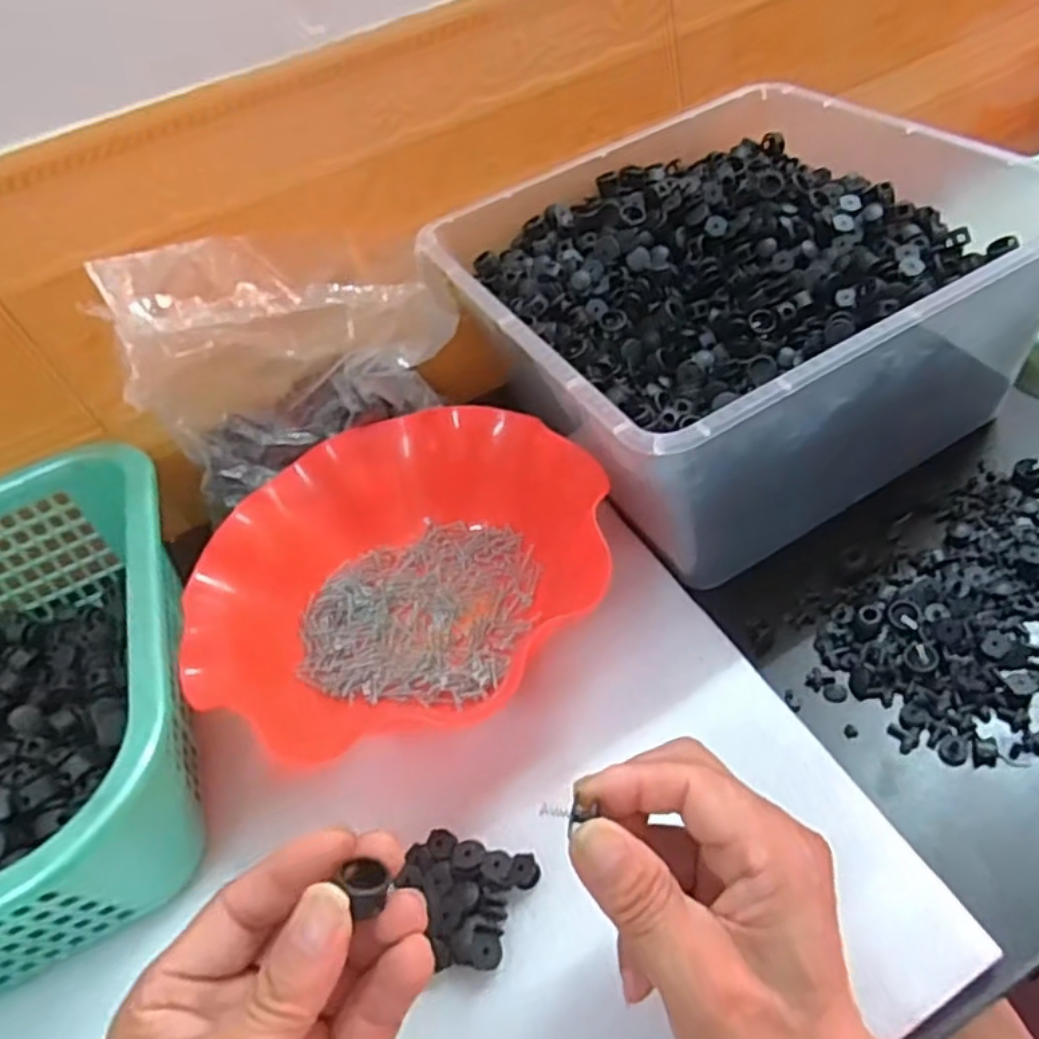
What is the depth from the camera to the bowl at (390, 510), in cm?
44.7
